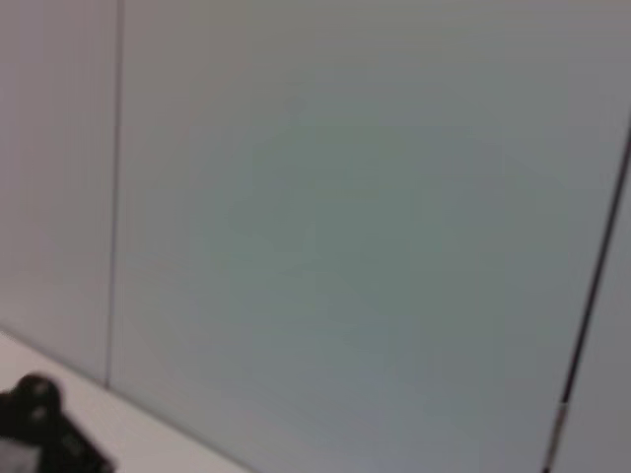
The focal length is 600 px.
Input: So is the pale panelled wall at (345, 218) further from the camera than 800mm, would you say?
a) Yes
b) No
Output: b
Input: So is point (605, 15) further from the camera than 100mm, would you say?
a) Yes
b) No
Output: a
Input: So is point (96, 101) further from the camera than 760mm, would you say?
a) Yes
b) No
Output: b
Input: So is point (197, 106) further from the camera than 400mm, would you say?
a) Yes
b) No
Output: a
